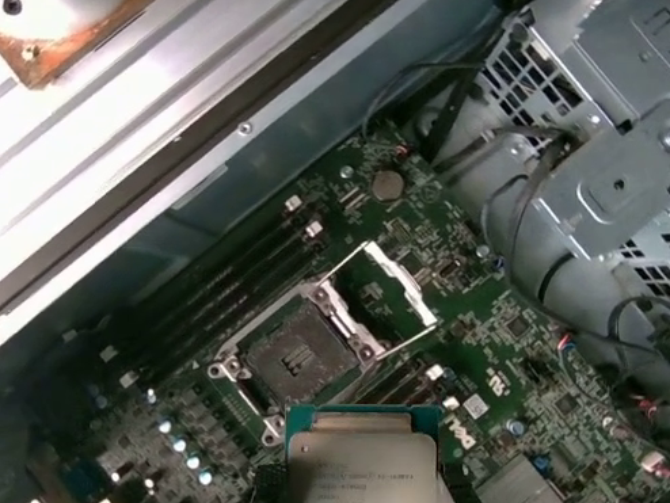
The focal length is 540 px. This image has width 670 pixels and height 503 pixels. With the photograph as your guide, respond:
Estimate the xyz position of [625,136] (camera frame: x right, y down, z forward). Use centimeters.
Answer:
(14.4, -5.7, 26.9)

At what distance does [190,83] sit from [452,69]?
18.0 centimetres

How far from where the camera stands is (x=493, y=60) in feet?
1.076

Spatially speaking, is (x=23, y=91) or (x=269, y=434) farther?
(x=23, y=91)

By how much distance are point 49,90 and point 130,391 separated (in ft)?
0.711

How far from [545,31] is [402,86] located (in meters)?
0.094

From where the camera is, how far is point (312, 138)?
301 millimetres

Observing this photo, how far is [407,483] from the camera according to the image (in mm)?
149

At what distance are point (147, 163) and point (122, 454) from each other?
22.6 centimetres

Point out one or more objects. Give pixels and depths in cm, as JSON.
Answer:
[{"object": "cpu", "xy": [360, 499], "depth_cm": 14.9}]

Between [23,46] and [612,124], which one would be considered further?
[23,46]

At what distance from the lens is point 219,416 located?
339 millimetres

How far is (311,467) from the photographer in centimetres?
15.0

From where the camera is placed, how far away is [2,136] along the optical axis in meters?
0.374

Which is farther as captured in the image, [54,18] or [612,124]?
[54,18]

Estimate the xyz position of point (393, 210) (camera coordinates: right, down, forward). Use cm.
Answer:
(3.8, -2.6, 35.0)

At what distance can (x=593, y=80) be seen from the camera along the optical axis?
10.76 inches

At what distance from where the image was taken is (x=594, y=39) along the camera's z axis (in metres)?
0.272
